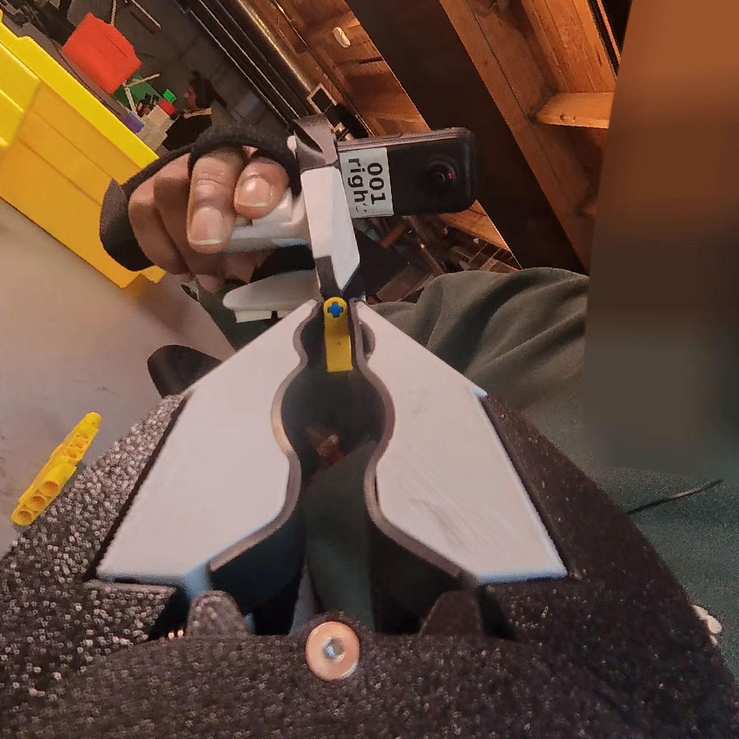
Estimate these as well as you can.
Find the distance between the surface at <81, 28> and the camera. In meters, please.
Somewhere near 2.321 meters.
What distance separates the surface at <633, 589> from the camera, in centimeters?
Maybe 6.5 centimeters.
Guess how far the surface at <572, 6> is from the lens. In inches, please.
Roughly 131.2 inches from the viewpoint.
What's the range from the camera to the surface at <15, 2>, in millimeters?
That's 2307 millimeters.
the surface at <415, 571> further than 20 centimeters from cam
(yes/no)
No.
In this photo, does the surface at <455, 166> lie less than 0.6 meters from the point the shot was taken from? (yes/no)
Yes.
